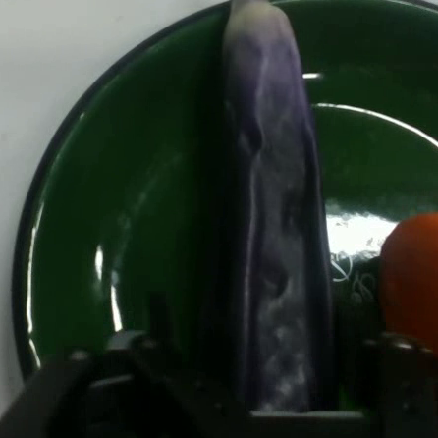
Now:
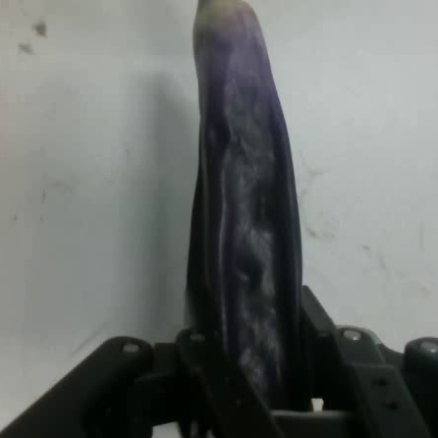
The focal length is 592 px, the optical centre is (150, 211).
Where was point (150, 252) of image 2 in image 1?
out of view
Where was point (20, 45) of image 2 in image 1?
out of view
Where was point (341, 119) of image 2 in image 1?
out of view
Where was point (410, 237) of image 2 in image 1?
out of view
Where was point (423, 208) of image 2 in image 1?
out of view
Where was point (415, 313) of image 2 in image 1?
out of view
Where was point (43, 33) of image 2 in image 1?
out of view
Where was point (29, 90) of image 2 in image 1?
out of view
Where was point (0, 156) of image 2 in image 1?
out of view
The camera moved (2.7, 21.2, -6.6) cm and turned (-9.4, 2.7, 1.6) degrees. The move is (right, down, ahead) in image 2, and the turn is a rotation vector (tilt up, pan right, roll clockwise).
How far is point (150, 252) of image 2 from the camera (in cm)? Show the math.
In image 1: out of view, so can't triangulate
Depth ≈ 25.6 cm
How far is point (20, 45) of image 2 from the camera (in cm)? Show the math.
In image 1: out of view, so can't triangulate
Depth ≈ 27.2 cm
